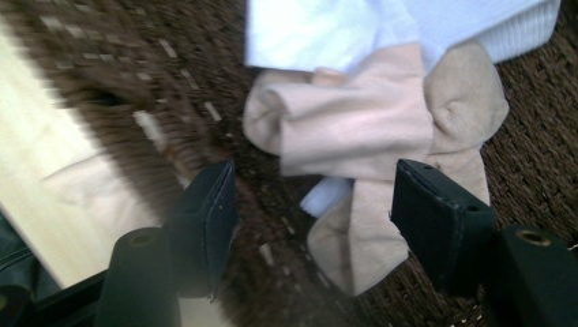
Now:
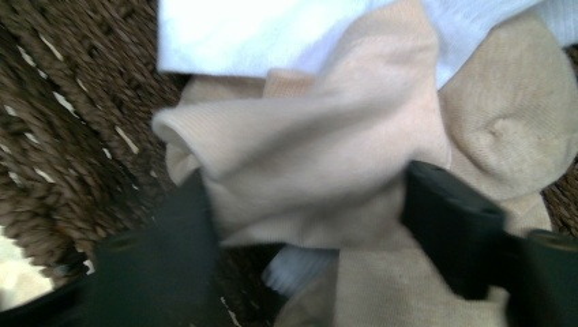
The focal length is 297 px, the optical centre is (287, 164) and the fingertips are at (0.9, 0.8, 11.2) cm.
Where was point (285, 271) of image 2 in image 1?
[317, 200]
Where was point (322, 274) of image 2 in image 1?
[341, 200]
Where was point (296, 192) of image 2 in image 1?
[331, 138]
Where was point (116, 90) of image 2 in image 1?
[210, 77]
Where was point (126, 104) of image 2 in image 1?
[216, 86]
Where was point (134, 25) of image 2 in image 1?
[225, 36]
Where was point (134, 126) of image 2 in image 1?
[219, 101]
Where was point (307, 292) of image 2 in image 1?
[331, 212]
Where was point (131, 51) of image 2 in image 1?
[222, 52]
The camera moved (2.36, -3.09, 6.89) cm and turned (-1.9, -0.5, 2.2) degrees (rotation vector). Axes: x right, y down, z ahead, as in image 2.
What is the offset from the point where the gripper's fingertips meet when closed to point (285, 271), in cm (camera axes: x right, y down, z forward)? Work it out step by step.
Match in image 1: (317, 200)
Lens distortion: small
Without the rotation = (317, 200) rotated by (1.9, 0.5, -2.2) degrees = (321, 189)
Shift in y = 189 - 271 = -82 px
Pixels from centre = 189 - 164 = 25 px
Depth = (focal length × move down - pixels from centre × move ahead) / shift = (297 × (-3.09) - 25 × 6.89) / (-82) = (-917.73 - 172.25) / (-82) = -1089.98 / (-82) = 13.3 cm
Right of the camera = (x - centre x) × depth / focal length = (285 - 287) × 13.3 / 297 = -0.1 cm
Down from the camera = (y - centre y) × depth / focal length = (271 - 164) × 13.3 / 297 = 4.8 cm
Offset = (right, down, depth) - fingertips = (-0.1, 4.8, 13.3) - (0.9, 0.8, 11.2) = (-1.0, 4.0, 2.1) cm
Would the fingertips close on that exact spot? no
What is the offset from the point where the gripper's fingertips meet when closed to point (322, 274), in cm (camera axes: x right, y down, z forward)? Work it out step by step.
Match in image 1: (341, 200)
Lens distortion: small
Without the rotation = (341, 200) rotated by (1.9, 0.5, -2.2) degrees = (345, 188)
Shift in y = 188 - 274 = -86 px
Pixels from centre = 188 - 164 = 24 px
Depth = (focal length × move down - pixels from centre × move ahead) / shift = (297 × (-3.09) - 24 × 6.89) / (-86) = (-917.73 - 165.36) / (-86) = -1083.09 / (-86) = 12.6 cm
Right of the camera = (x - centre x) × depth / focal length = (322 - 287) × 12.6 / 297 = 1.5 cm
Down from the camera = (y - centre y) × depth / focal length = (274 - 164) × 12.6 / 297 = 4.7 cm
Offset = (right, down, depth) - fingertips = (1.5, 4.7, 12.6) - (0.9, 0.8, 11.2) = (0.6, 3.9, 1.4) cm
Would the fingertips close on that exact spot? no
